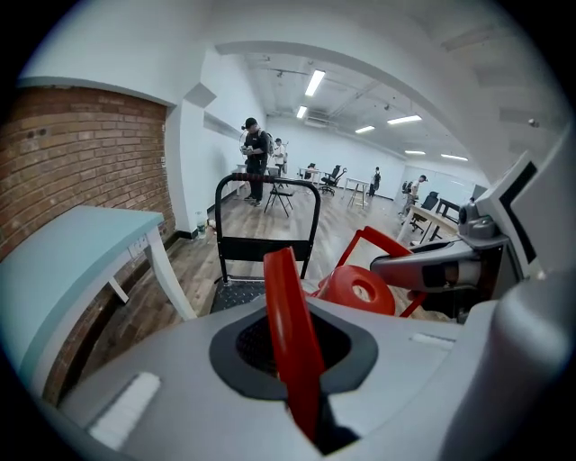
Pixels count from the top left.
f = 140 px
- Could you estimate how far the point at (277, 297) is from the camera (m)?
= 0.069
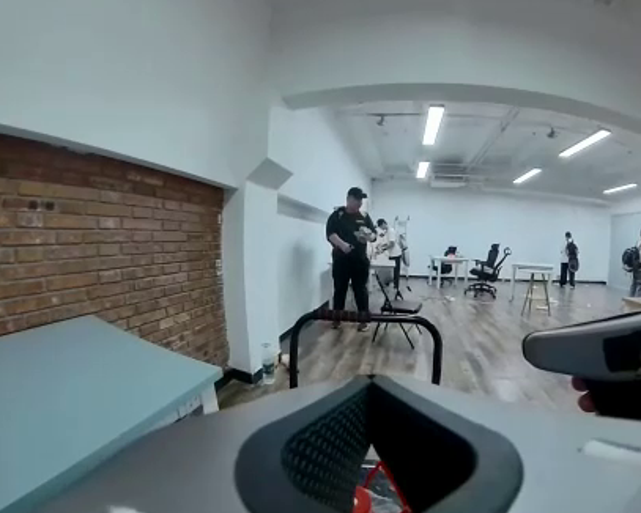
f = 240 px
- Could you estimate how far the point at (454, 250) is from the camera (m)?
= 5.028
